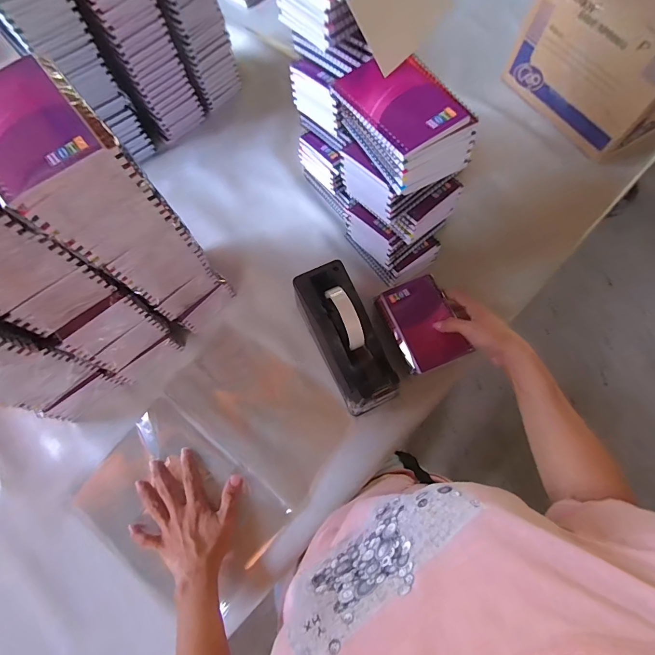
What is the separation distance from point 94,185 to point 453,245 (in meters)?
0.641

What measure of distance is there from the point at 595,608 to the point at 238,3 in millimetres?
1152

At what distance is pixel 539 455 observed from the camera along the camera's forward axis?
428 millimetres

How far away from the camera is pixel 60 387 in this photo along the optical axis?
1.562ft

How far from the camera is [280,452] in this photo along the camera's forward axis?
516 mm

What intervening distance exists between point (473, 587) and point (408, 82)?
1.420 feet

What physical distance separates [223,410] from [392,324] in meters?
0.277

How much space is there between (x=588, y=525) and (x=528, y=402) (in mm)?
151

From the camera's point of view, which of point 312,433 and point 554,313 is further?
point 554,313

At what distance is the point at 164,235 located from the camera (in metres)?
0.397

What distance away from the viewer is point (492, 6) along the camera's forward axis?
0.833m

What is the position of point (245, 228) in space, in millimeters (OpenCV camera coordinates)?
(-143, -172, 639)

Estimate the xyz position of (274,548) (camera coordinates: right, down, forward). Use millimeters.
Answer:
(-68, 280, 464)

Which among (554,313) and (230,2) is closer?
(230,2)

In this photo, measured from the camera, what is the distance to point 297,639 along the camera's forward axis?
0.236 metres

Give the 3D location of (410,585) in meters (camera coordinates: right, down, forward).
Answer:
(0.053, 0.167, 0.236)

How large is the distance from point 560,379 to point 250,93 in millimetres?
1388

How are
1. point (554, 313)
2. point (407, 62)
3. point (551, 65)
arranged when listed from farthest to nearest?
point (554, 313) > point (551, 65) > point (407, 62)

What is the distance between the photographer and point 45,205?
0.936 feet

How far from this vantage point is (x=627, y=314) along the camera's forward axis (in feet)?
4.700

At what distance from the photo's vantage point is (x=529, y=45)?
0.677 metres

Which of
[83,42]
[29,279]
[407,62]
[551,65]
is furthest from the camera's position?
[551,65]

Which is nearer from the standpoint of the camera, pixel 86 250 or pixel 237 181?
pixel 86 250
